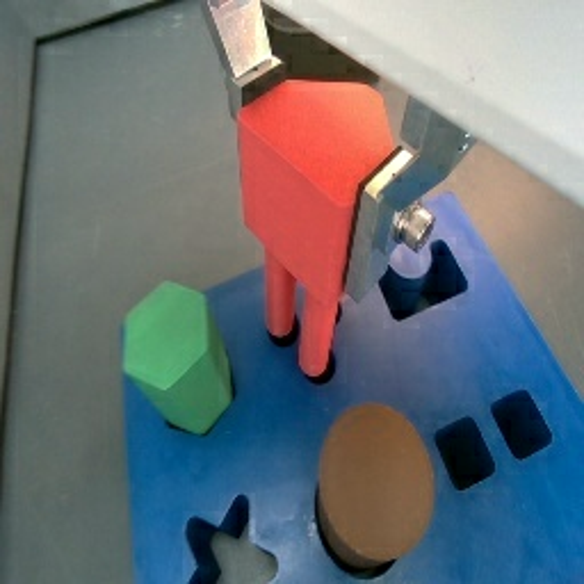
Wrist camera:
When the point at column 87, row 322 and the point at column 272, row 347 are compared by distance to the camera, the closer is the point at column 272, row 347.
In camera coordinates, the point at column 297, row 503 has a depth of 17.2 centimeters.
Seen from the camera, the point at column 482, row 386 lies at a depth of 18.8 centimeters.
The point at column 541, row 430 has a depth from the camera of 18.1 centimeters.
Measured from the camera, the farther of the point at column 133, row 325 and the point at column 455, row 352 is the point at column 455, row 352.
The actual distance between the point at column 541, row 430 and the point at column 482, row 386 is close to 3.2 centimeters.
